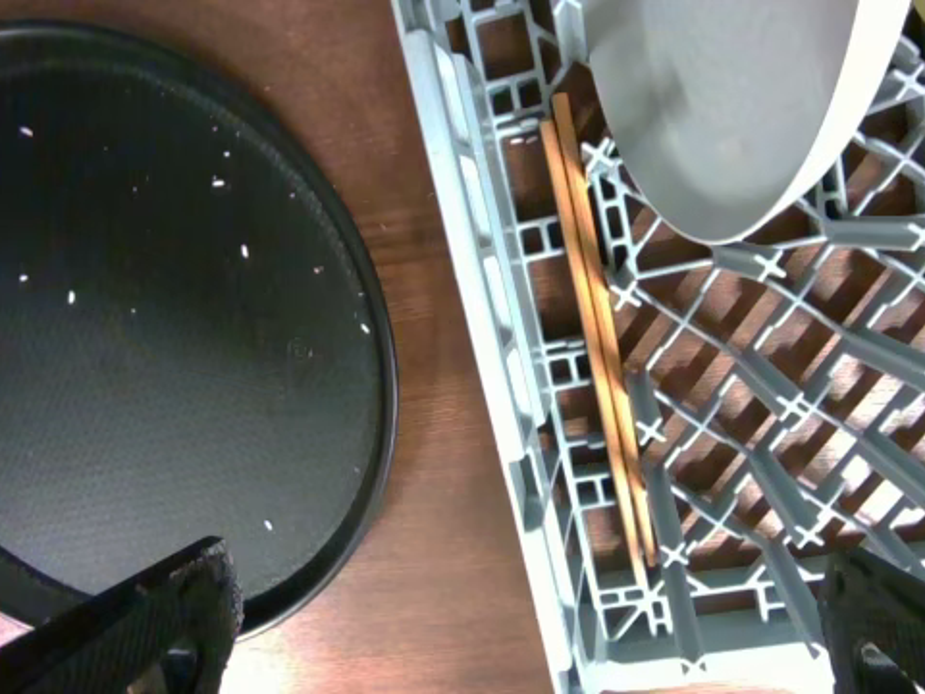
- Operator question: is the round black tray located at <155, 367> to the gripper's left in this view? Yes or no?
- Yes
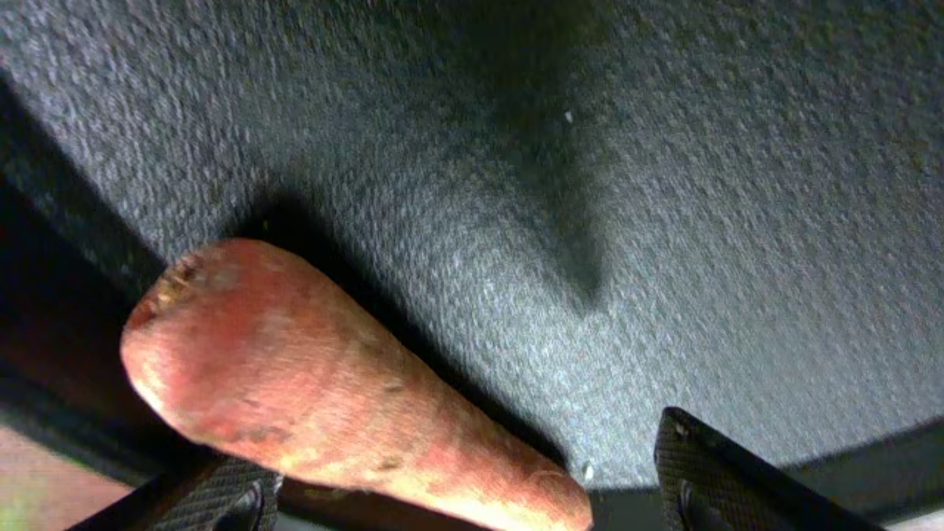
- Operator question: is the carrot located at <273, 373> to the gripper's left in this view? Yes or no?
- Yes
